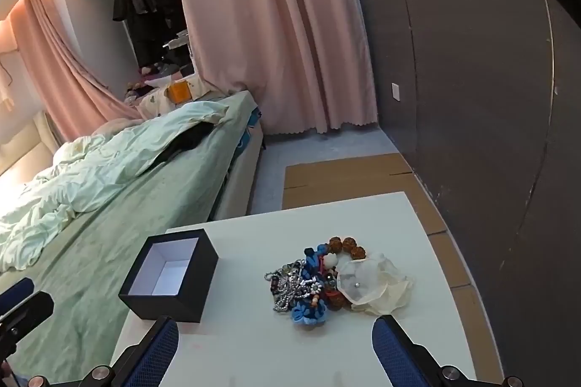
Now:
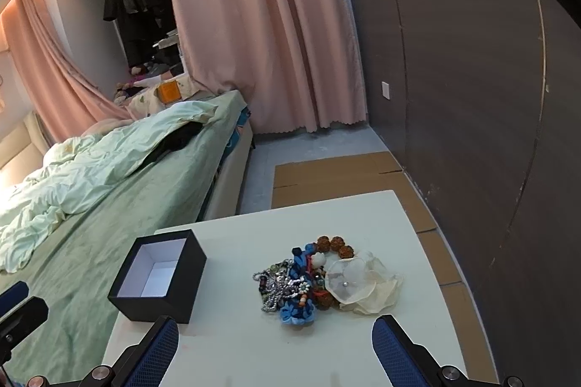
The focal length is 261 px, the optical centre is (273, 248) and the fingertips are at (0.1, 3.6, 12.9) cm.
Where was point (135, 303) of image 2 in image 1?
[146, 301]
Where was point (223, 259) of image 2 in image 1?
[235, 259]
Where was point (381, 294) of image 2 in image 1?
[392, 296]
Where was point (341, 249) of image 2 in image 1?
[353, 250]
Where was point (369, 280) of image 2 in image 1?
[381, 282]
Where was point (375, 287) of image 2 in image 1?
[387, 288]
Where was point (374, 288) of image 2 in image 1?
[386, 289]
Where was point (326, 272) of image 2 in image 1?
[338, 273]
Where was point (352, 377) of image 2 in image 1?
[358, 377]
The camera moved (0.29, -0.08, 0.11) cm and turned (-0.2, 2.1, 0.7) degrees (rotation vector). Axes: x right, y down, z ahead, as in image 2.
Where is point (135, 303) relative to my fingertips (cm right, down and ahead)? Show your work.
Match in image 1: (146, 301)
Lens distortion: too large to triangulate
Estimated depth ≈ 28.8 cm
Right of the camera ≈ -17.3 cm
Down from the camera ≈ 7.0 cm
From the fingertips = (right, down, depth) − fingertips = (-17.3, 7.0, 28.8) − (0.1, 3.6, 12.9) = (-17.4, 3.4, 15.9) cm
Between the fingers? no
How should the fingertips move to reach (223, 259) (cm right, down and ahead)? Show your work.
Match in image 1: (235, 259)
Lens distortion: small
With the camera's turn undone = (235, 259) rotated by (0.2, -2.1, -0.7) degrees = (225, 259)
Parallax in x = 225 − 223 = 2 px, too small to triangulate
Estimated depth ≈ 37.4 cm
Right of the camera ≈ -7.3 cm
Down from the camera ≈ 1.7 cm
From the fingertips = (right, down, depth) − fingertips = (-7.3, 1.7, 37.4) − (0.1, 3.6, 12.9) = (-7.4, -1.9, 24.5) cm
Between the fingers? no
